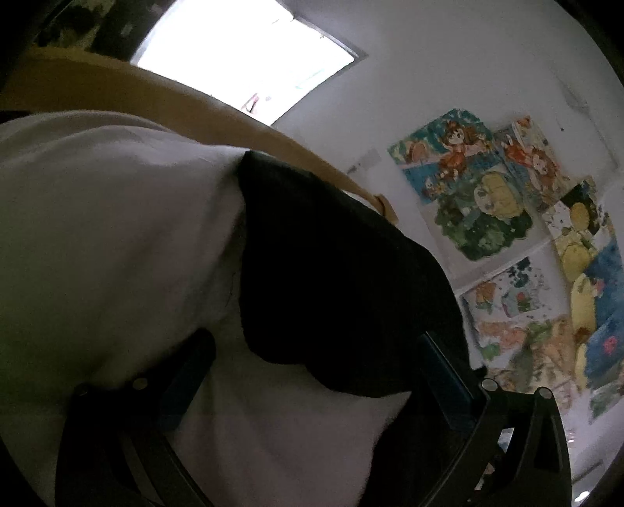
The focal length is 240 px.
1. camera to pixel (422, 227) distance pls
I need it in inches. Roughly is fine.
~28 in
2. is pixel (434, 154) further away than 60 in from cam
No
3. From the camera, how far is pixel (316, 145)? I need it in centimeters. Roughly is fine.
~88 cm
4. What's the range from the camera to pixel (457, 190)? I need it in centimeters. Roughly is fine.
~63 cm
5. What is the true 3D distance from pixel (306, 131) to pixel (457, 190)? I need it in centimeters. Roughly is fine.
~64 cm
